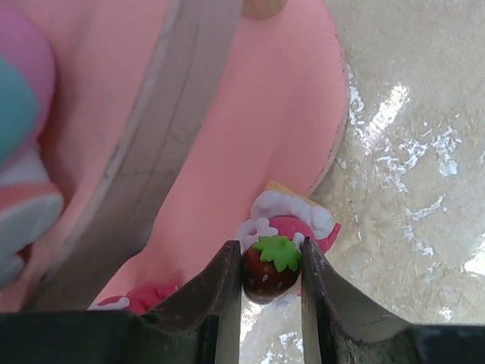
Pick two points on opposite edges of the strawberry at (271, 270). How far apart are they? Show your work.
True size ≈ 2.4 cm
Edge pixels: (270, 301), (273, 235)
Size in pixels = √((273 - 270)² + (301 - 235)²) = 66 px
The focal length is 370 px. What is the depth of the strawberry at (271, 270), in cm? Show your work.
Distance from the camera = focal length · true size / size in pixels = 370 · 2.4 / 66 = 13.5 cm
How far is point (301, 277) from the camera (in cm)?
13.6
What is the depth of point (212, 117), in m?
0.215
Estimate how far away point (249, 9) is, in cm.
19.4
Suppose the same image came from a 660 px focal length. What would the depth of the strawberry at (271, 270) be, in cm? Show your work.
Distance from the camera = focal length · true size / size in pixels = 660 · 2.4 / 66 = 24.0 cm
